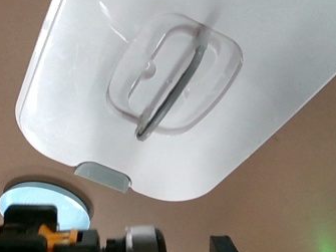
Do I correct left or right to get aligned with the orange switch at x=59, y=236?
Relative to the end effector, the orange switch at x=59, y=236 falls on the left.
